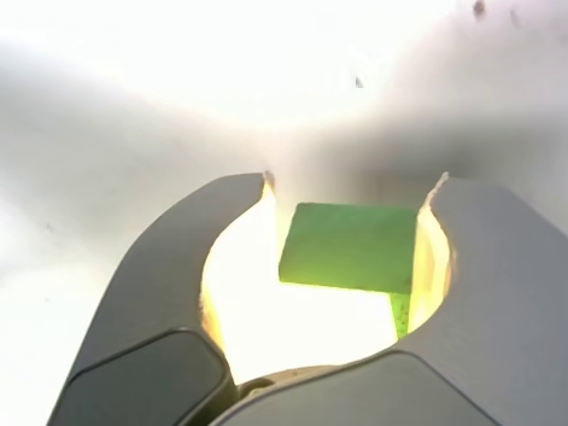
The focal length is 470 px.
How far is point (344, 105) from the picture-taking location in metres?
0.24

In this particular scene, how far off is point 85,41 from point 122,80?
0.084 feet

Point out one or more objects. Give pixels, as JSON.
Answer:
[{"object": "green cube", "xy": [350, 247]}]

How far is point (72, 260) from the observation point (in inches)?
13.14

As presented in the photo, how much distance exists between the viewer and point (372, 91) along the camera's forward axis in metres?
0.23

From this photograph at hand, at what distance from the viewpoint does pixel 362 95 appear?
0.23m

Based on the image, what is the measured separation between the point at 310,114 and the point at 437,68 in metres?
0.06

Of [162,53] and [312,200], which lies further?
[312,200]

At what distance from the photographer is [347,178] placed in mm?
260

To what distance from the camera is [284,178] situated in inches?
10.51

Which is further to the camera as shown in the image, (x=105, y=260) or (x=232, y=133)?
(x=105, y=260)

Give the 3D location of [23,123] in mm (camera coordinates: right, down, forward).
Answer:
(-155, -53, 276)

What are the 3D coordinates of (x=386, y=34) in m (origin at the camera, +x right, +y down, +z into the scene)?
(0.047, -0.081, 0.217)

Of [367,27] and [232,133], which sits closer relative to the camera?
[367,27]

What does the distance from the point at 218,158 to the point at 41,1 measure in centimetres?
11.8

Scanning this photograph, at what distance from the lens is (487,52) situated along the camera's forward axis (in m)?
0.21

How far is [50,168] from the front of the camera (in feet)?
0.96

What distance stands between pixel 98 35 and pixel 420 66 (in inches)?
6.32
